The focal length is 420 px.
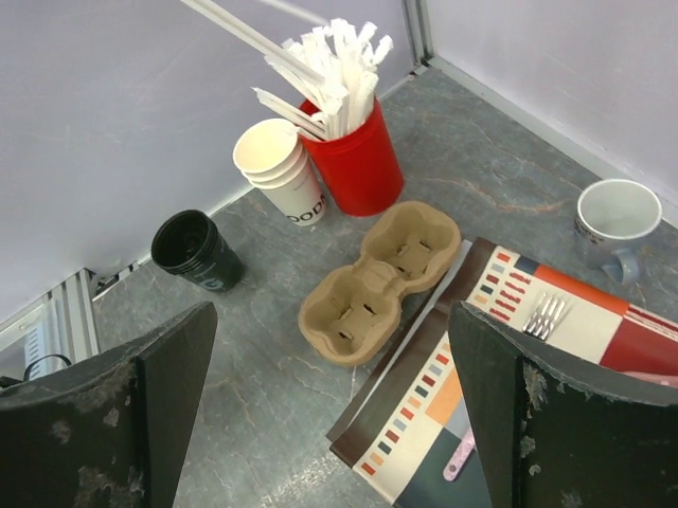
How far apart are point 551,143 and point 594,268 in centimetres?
19.7

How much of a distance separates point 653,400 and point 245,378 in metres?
0.511

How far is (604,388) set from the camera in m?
0.073

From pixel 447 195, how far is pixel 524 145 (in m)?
0.127

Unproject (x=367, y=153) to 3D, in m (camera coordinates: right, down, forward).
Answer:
(0.036, -0.122, 0.499)

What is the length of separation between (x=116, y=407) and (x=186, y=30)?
23.88 inches

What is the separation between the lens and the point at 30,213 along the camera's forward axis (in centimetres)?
62.7

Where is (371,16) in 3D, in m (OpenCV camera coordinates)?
(0.056, -0.390, 0.672)

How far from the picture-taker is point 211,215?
701 mm

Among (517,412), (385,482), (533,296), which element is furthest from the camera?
(533,296)

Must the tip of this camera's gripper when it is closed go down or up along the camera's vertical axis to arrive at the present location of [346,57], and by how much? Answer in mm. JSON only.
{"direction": "up", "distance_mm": 243}

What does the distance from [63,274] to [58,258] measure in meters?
0.038

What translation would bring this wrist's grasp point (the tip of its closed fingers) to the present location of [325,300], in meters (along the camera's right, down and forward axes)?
(-0.012, 0.032, 0.341)

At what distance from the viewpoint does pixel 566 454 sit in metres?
0.075

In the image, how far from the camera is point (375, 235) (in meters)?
0.506

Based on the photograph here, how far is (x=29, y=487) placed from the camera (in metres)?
0.061

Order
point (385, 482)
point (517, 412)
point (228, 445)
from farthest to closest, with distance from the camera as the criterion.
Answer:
point (228, 445), point (385, 482), point (517, 412)

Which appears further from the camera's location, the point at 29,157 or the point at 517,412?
the point at 29,157

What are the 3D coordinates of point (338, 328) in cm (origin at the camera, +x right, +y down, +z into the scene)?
(0.2, 8.9, 50.3)

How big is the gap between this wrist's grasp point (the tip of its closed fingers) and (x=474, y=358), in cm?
5.1

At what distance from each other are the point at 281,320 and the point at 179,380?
0.443 meters

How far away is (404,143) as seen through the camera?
63.9 cm

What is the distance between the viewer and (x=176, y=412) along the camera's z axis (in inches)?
4.46

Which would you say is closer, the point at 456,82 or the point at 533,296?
the point at 533,296

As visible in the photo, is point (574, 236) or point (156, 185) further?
point (156, 185)

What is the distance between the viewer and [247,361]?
0.540 m

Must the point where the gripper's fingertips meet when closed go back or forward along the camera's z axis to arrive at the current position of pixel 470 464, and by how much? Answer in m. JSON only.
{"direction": "forward", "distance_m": 0.252}
